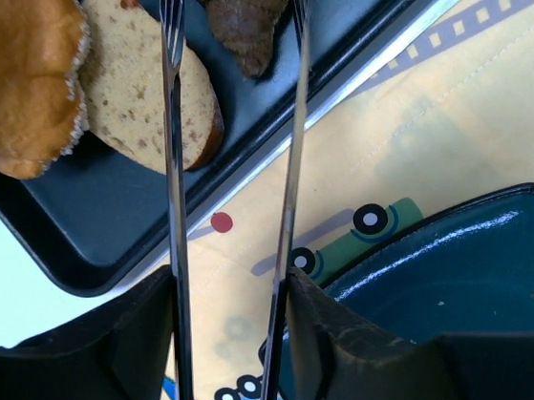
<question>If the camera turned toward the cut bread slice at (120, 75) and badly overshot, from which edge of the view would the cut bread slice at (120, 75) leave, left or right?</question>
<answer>right</answer>
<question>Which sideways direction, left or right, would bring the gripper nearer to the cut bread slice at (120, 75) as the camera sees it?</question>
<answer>left</answer>
